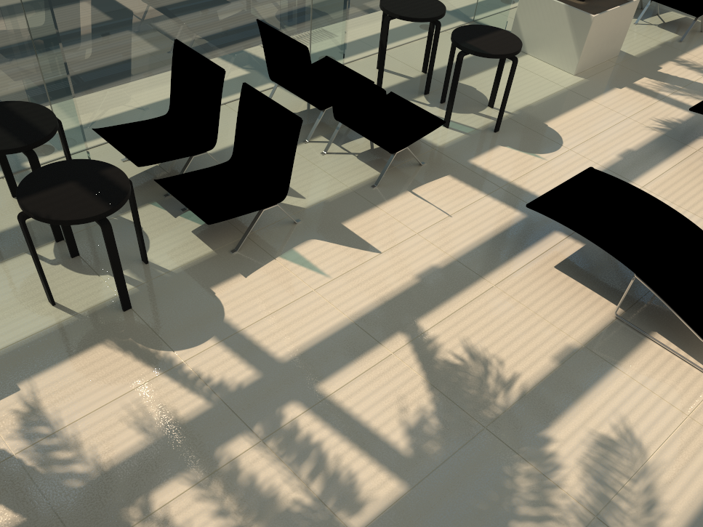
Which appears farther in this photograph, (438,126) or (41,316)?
(438,126)

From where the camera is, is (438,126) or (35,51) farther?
(438,126)

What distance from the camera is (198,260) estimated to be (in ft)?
16.1

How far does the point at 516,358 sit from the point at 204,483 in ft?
7.46

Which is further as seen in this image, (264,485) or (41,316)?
(41,316)

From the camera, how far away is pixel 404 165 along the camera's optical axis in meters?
6.21

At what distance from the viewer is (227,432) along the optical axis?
12.1 feet

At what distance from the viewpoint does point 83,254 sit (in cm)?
485

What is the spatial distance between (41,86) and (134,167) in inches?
35.5

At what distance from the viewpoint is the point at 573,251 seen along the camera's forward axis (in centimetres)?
539

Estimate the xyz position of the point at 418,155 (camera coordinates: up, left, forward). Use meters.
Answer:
(1.00, -0.64, 6.36)

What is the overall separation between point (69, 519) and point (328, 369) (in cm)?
179

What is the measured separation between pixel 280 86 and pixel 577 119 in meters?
3.19

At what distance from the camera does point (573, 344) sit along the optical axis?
4537 millimetres

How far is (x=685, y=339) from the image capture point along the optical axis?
467cm

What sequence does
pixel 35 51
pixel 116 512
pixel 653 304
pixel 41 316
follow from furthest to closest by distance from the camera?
1. pixel 35 51
2. pixel 653 304
3. pixel 41 316
4. pixel 116 512

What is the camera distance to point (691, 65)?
8575 mm

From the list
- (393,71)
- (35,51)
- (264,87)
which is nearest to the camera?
(35,51)

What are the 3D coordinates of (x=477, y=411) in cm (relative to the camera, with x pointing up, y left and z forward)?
(-94, -81, 398)

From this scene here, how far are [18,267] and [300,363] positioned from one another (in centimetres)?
224

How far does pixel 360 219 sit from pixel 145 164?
69.4 inches

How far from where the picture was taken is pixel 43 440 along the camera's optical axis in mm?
3549

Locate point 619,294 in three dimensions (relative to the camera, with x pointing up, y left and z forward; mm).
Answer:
(-241, -2094, 5013)
